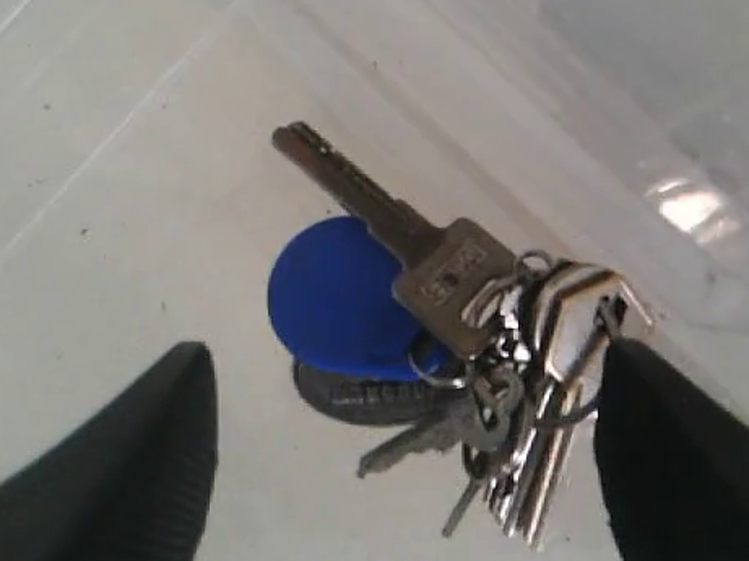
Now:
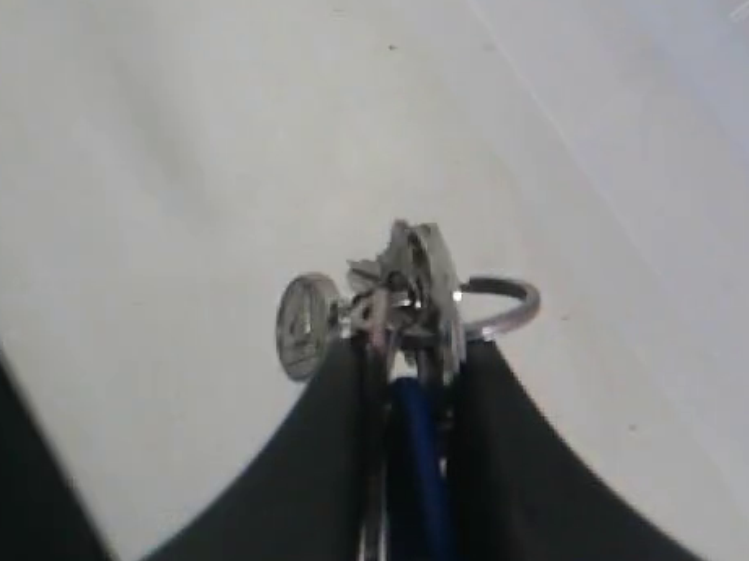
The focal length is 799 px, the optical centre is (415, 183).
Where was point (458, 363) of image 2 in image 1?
on the gripper
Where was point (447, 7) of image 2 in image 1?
[28, 205]
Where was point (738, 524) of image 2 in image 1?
out of view
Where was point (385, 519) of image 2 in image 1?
moved
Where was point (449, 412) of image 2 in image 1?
on the gripper
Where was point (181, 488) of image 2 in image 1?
out of view
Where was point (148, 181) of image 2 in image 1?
out of view
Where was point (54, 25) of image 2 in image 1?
out of view
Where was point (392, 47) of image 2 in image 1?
out of view
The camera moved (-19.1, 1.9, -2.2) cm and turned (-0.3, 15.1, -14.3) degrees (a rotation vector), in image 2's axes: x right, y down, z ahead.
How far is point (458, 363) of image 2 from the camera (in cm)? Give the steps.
Same point in image 1: it moves with the camera, so can't triangulate
Estimated depth ≈ 10.7 cm
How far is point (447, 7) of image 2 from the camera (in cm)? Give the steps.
Same point in image 1: (28, 205)
Lens distortion: small
With the camera's turn undone = (28, 205) rotated by (0.3, -15.1, 14.3) degrees = (-267, 60)
Shift in x = -267 - 447 = -714 px
Pixels from centre = -267 - 415 = -682 px
Depth = (focal length * move right - pixels from centre * move ahead) / shift = (799 * (-19.1) - (-682) * (-2.2)) / (-714) = (-15260.9 - 1500.4) / (-714) = -16761.3 / (-714) = 23.5 cm
